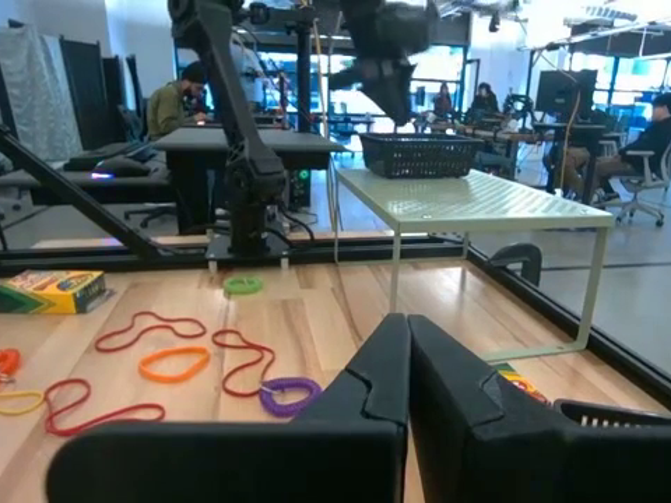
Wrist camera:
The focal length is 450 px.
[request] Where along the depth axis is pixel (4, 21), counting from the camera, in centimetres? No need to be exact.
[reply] about 463 cm
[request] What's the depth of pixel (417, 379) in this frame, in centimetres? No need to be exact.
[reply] about 8 cm
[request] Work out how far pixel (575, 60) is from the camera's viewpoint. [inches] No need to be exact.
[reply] about 173 in
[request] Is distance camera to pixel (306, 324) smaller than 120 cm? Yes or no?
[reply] yes
